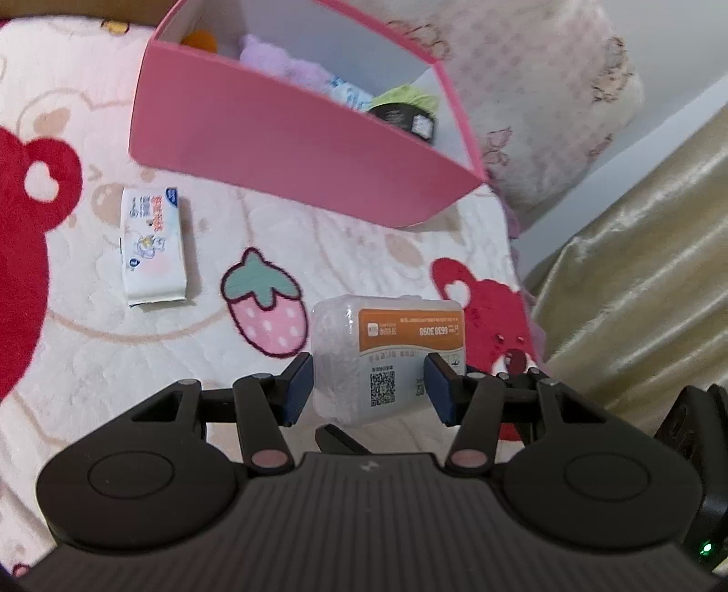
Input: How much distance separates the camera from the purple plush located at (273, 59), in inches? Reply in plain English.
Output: The z-distance from the camera to the purple plush located at (273, 59) is 10.9 inches.
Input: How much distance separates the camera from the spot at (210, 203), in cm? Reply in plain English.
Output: The spot at (210, 203) has a depth from the camera of 23.8 centimetres.
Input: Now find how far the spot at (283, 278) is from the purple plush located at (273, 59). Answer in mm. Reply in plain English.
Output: Measured point to point, the purple plush located at (273, 59) and the spot at (283, 278) are 221 millimetres apart.
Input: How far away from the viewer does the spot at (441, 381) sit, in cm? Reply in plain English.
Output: From the lens, the spot at (441, 381) is about 11.7 centimetres away.
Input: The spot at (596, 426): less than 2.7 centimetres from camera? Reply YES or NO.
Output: NO
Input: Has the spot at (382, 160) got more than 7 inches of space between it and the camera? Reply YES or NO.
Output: YES
